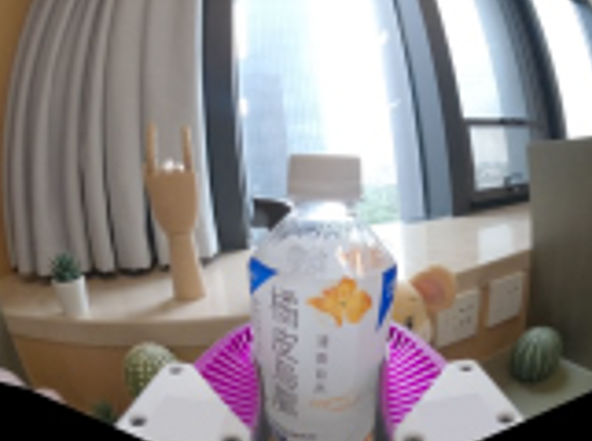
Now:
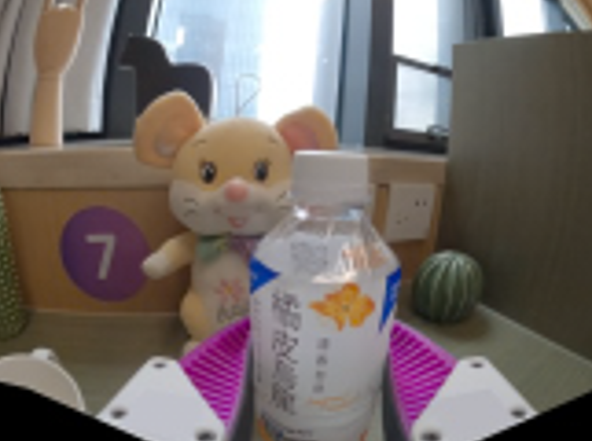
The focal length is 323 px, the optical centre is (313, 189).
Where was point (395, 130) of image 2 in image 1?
[477, 192]
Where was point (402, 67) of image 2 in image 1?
[474, 129]
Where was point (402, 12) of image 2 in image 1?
[461, 71]
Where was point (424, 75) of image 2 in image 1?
[494, 130]
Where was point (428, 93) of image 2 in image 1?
[500, 147]
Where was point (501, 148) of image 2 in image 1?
[573, 237]
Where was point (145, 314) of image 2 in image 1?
hidden
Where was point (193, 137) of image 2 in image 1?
hidden
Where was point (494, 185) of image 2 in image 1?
[568, 266]
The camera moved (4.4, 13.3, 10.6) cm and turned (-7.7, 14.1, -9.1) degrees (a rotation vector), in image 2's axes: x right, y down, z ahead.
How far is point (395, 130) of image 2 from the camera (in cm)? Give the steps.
Match in image 1: (477, 192)
Lens distortion: too large to triangulate
Estimated depth: about 107.8 cm
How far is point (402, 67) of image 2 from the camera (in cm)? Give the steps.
Match in image 1: (474, 129)
Lens distortion: too large to triangulate
Estimated depth: about 108.5 cm
